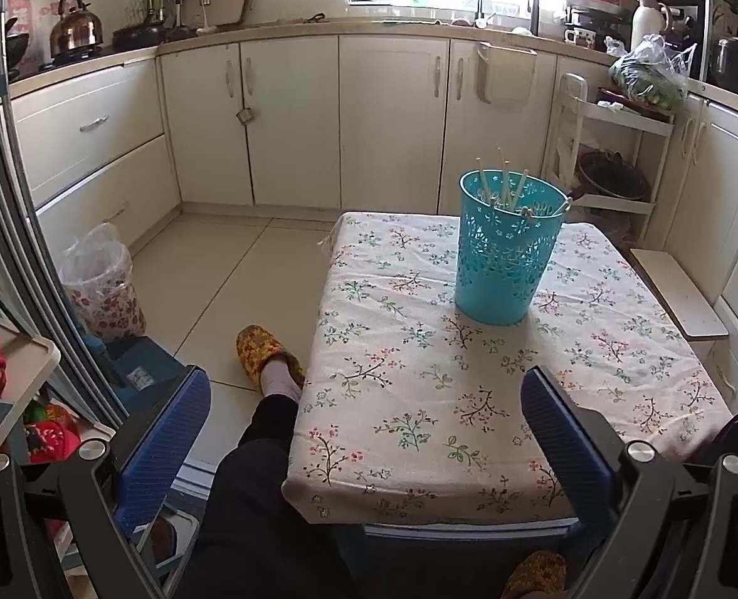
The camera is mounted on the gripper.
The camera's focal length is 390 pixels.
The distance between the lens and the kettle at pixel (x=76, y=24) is 0.84 m.
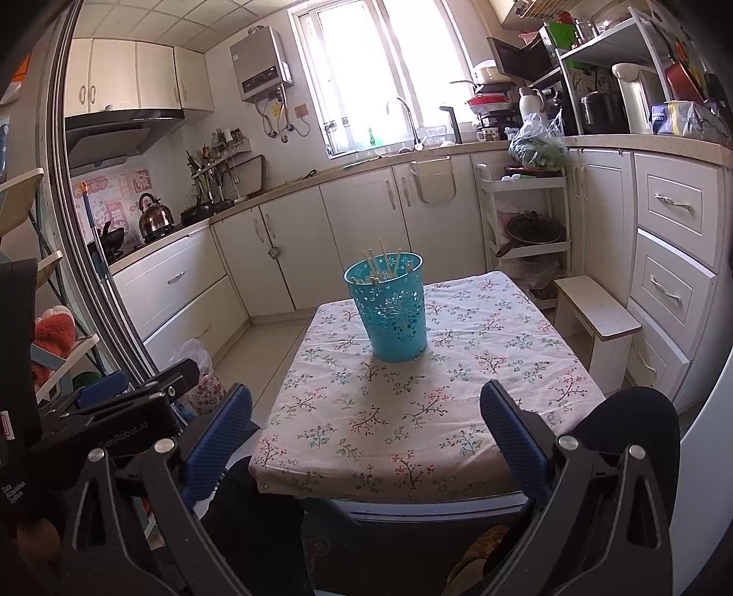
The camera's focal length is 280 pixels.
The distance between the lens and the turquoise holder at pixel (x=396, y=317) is 0.43 m.
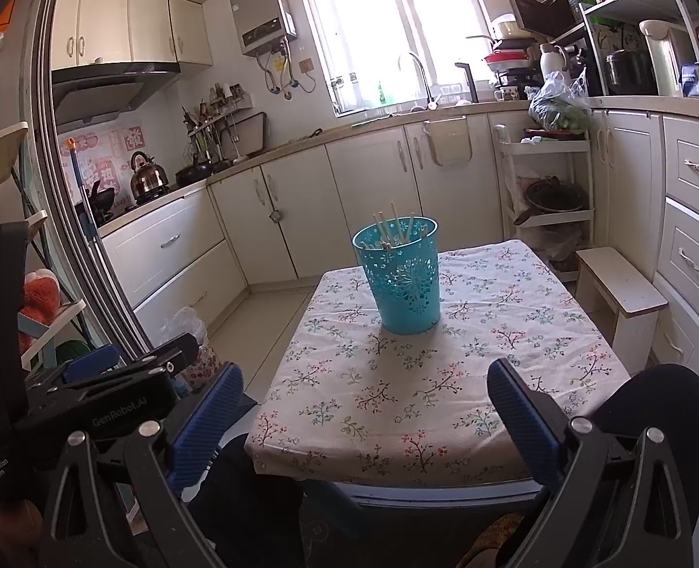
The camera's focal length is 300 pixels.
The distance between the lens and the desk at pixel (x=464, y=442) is 0.27 m.
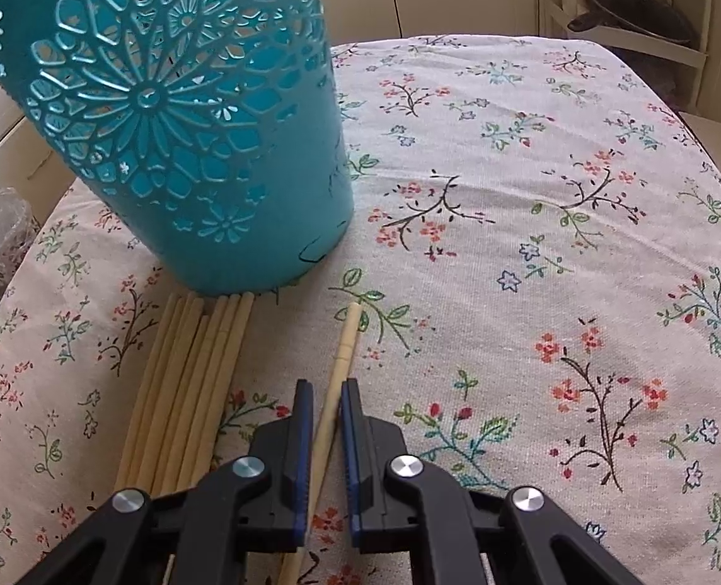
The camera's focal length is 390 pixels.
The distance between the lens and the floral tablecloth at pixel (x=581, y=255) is 0.14 m.
